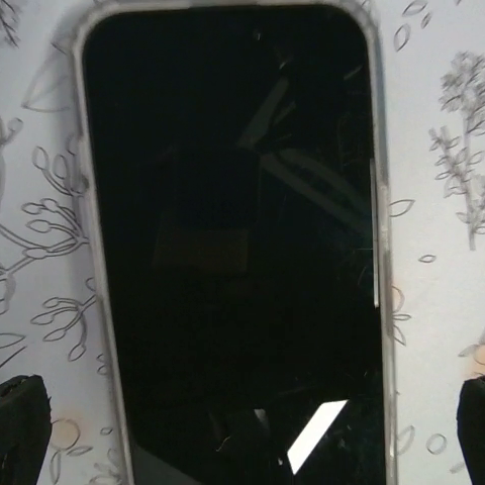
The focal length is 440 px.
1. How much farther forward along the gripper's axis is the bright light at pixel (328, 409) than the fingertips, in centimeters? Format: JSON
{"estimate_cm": 1.7}
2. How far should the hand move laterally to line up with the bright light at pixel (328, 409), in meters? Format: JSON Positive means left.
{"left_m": -0.020}
